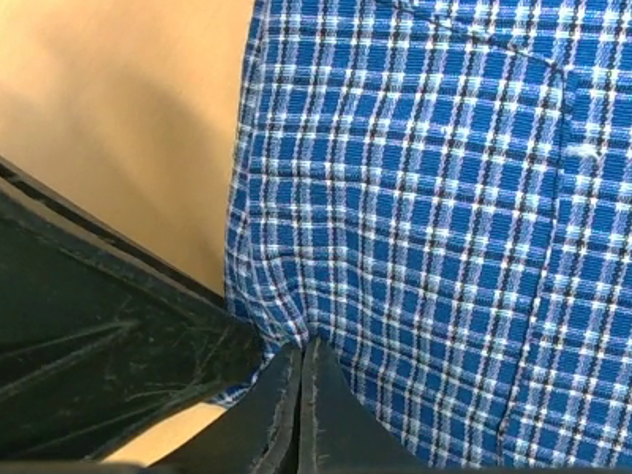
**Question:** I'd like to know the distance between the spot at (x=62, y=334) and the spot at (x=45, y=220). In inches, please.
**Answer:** 0.9

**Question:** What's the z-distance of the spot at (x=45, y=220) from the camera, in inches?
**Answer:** 3.8

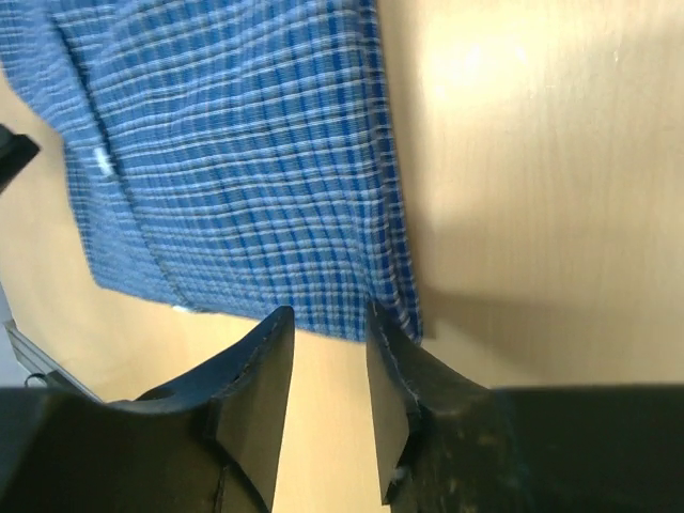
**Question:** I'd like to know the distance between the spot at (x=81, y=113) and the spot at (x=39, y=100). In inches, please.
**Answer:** 2.1

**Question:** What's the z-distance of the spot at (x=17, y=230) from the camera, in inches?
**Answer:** 18.7

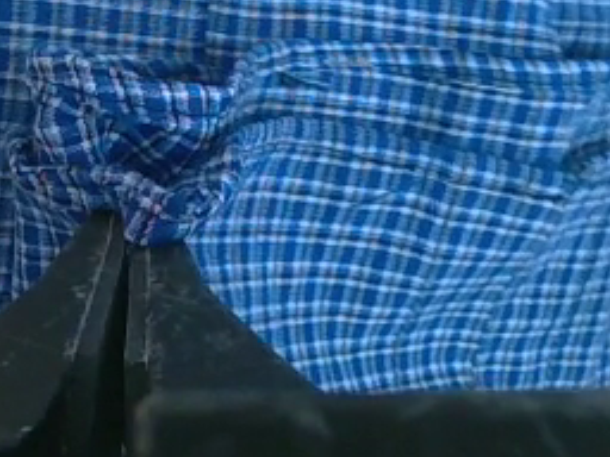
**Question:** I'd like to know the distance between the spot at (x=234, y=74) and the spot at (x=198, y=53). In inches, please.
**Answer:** 0.3

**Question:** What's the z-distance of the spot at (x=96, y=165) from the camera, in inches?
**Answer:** 6.1

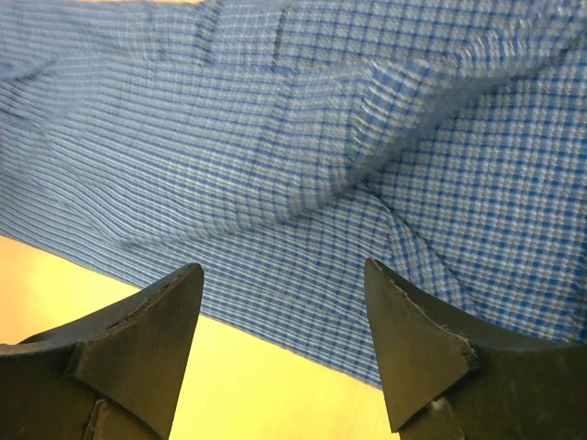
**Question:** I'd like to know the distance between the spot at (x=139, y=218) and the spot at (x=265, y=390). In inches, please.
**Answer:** 7.1

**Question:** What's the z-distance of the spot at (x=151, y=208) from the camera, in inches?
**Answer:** 12.1

